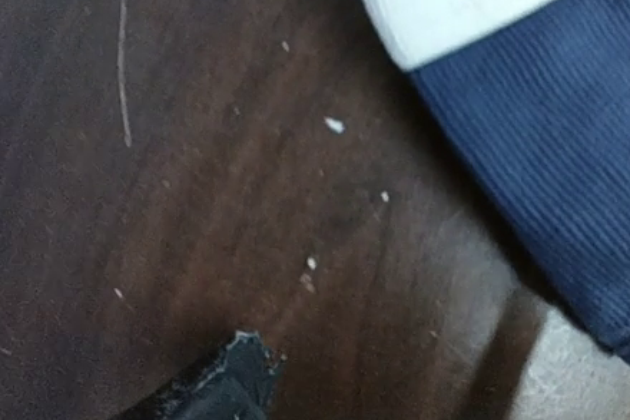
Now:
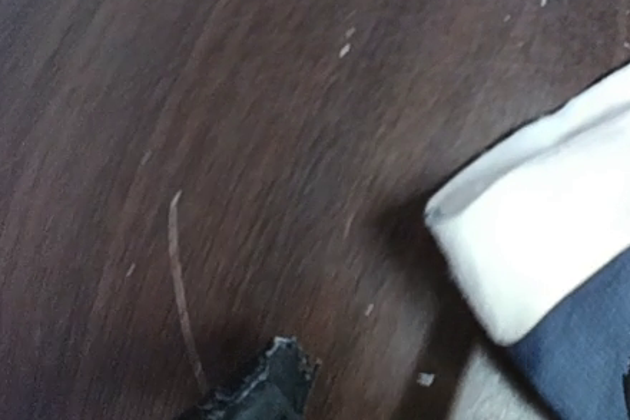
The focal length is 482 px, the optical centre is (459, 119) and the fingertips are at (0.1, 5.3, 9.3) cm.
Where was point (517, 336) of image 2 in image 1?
[419, 56]
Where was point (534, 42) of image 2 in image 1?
out of view
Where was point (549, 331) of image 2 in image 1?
[460, 71]
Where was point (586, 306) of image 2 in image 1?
[505, 54]
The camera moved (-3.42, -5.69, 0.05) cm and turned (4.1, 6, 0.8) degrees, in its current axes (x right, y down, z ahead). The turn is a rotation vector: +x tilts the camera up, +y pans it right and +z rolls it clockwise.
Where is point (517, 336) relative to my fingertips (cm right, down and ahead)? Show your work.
Match in image 1: (419, 56)
Lens distortion: noticeable, but triangulation still works here
With the camera's turn undone = (419, 56) rotated by (-4.1, -6, -0.8) degrees = (367, 91)
Shift in y = 91 - 336 = -245 px
Pixels from centre = 91 - 119 = -28 px
Depth = (focal length · move down - pixels from centre · move ahead) / shift = (482 · (-5.69) - (-28) · 0.05) / (-245) = (-2742.58 - (-1.4)) / (-245) = -2741.18 / (-245) = 11.2 cm
Right of the camera ≈ 1.5 cm
Down from the camera ≈ 5.4 cm
From the fingertips = (right, down, depth) - fingertips = (1.5, 5.4, 11.2) - (0.1, 5.3, 9.3) = (1.4, 0.1, 1.9) cm
Between the fingers? no
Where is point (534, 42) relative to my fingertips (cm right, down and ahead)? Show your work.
Match in image 1: out of view, so can't triangulate
Depth by eye ≈ 14.9 cm
Right of the camera = (x - centre x) · depth / focal length = (534 - 459) · 14.9 / 482 = 2.3 cm
Down from the camera = (y - centre y) · depth / focal length = (42 - 119) · 14.9 / 482 = -2.4 cm
From the fingertips = (right, down, depth) - fingertips = (2.3, -2.4, 14.9) - (0.1, 5.3, 9.3) = (2.2, -7.7, 5.6) cm
Between the fingers? no
